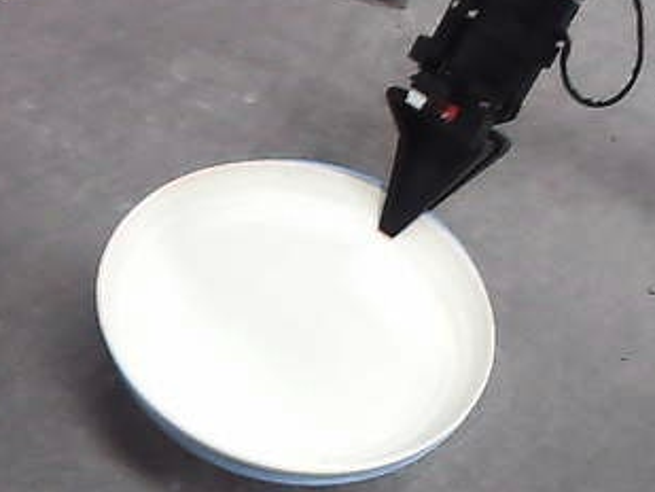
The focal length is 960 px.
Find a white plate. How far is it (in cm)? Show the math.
Pixel: (306, 346)
Endpoints: (100, 322), (492, 322)
Size in the image = 492 - 100 = 392 px
Physical size ~ 21.8 cm
Depth = focal length * physical size / size in the image = 960 * 21.8 / 392 = 53.4 cm
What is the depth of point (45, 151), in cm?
74.6
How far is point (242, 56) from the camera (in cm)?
86.1
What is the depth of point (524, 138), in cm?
81.0
